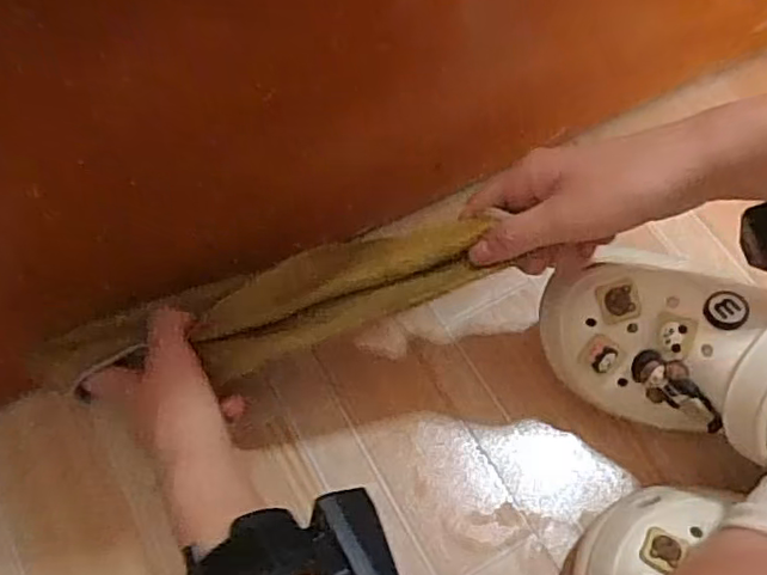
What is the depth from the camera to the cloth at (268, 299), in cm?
39.2
